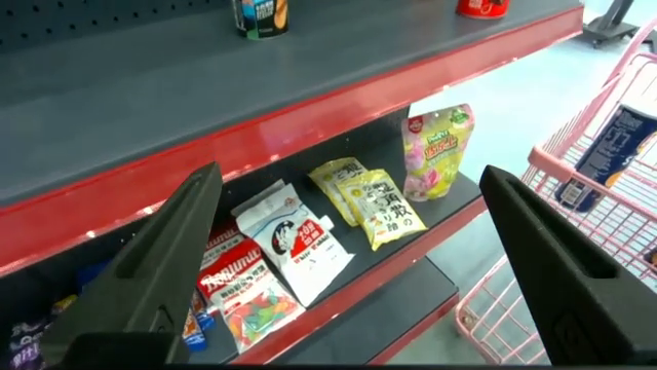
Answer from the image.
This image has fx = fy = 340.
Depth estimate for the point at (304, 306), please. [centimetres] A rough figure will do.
59 cm

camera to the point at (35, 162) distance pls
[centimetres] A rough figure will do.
24 cm

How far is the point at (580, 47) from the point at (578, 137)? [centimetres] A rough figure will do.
223 cm

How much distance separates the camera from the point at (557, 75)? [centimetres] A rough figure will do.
216 cm

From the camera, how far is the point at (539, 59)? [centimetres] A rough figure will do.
230 cm

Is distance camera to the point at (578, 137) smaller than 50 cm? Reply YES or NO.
NO

